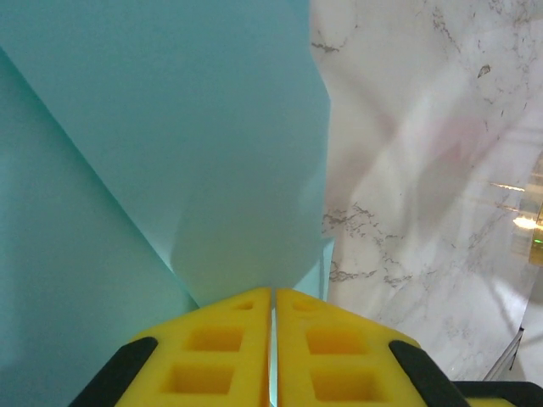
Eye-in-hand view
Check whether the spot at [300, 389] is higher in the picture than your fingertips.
No.

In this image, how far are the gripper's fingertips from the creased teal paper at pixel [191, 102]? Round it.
Something like 6 cm.

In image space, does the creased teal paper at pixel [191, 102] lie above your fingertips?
Yes.

